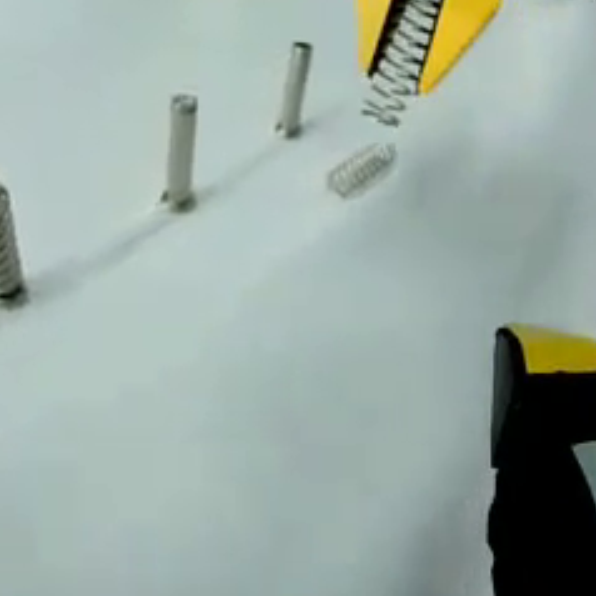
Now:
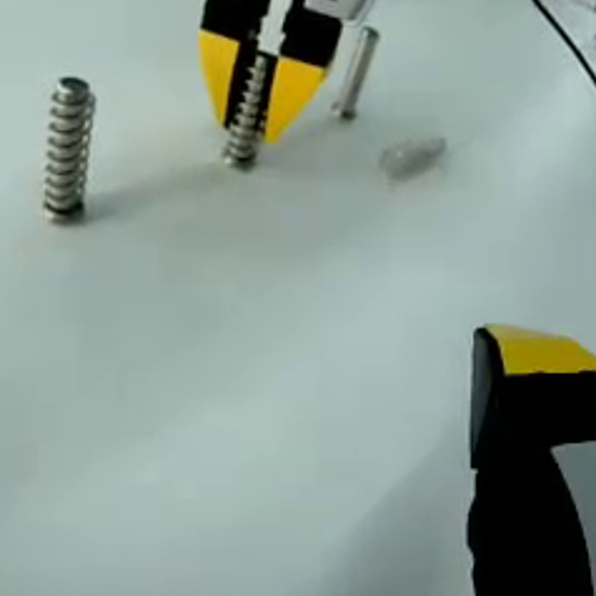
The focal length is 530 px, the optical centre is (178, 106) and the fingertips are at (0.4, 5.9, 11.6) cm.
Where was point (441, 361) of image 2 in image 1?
[422, 374]
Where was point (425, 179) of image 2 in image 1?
[378, 190]
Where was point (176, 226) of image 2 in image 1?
[120, 287]
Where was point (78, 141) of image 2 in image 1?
[3, 233]
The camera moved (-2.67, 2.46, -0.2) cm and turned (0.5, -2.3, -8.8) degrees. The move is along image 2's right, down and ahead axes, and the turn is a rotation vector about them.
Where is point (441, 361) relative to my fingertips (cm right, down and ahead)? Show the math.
In image 1: (422, 374)
Lens distortion: too large to triangulate
Depth by eye ≈ 16.6 cm
Right of the camera ≈ 10.0 cm
Down from the camera ≈ 9.7 cm
From the fingertips = (right, down, depth) − fingertips = (10.0, 9.7, 16.6) − (0.4, 5.9, 11.6) = (9.6, 3.8, 5.0) cm
Between the fingers? no
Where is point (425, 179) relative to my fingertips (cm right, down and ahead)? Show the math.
In image 1: (378, 190)
Lens distortion: significant, but it mostly cancels in the depth
Corrected for the turn = (378, 190) rotated by (-0.5, 2.3, 8.8) degrees = (387, 228)
Parallax in y = 228 − 179 = 49 px
Pixels from centre = 228 − 106 = 122 px
Depth = (focal length × move down − pixels from centre × move ahead) / parallax = (530 × 2.46 − 122 × (-0.2)) / 49 = (1303.8 − (-24.4)) / 49 = 1328.2 / 49 = 27.1 cm
Right of the camera ≈ 13.8 cm
Down from the camera ≈ 4.1 cm
From the fingertips = (right, down, depth) − fingertips = (13.8, 4.1, 27.1) − (0.4, 5.9, 11.6) = (13.4, -1.8, 15.5) cm
Between the fingers? no
